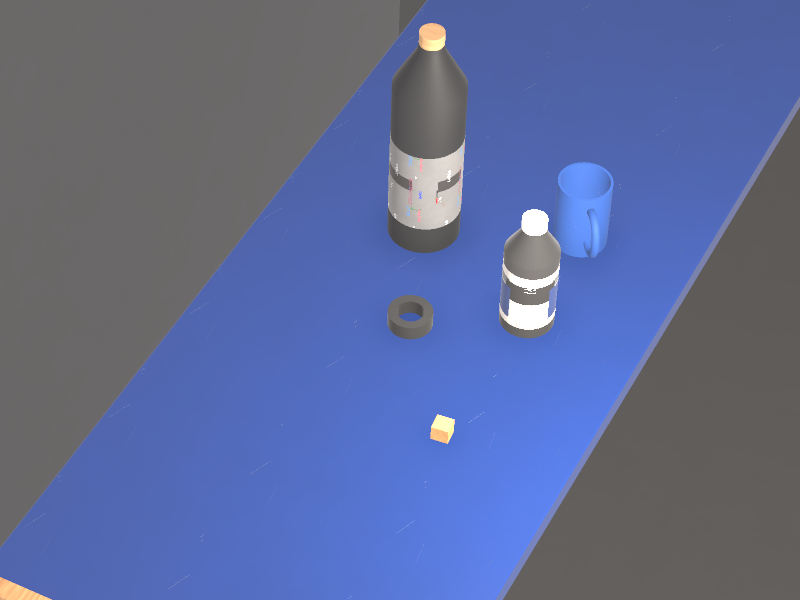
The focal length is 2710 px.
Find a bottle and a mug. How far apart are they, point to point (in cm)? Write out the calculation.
Bottle: at (530, 278), depth ≈ 309.6 cm
Mug: at (583, 209), depth ≈ 320.4 cm
Offset across the image ≈ 10.7 cm
Depth offset = 320.4 − 309.6 = 10.8 cm
Distance = √(offset across the image² + depth offset²) = √(10.7² + 10.8²) = 15.2 cm
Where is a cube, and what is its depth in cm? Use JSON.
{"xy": [442, 429], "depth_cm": 304.0}
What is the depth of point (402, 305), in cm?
317.8
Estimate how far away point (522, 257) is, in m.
3.08
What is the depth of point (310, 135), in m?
4.22
